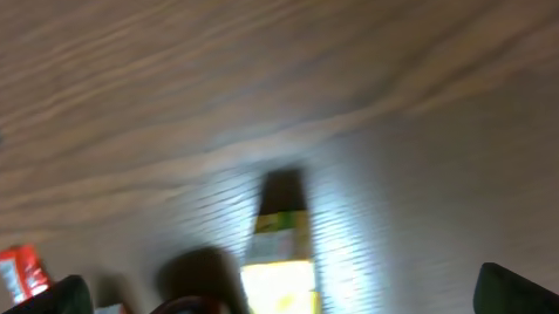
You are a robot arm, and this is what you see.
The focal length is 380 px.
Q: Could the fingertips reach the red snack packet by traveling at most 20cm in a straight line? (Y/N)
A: N
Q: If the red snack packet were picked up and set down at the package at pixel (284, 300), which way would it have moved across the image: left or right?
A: right
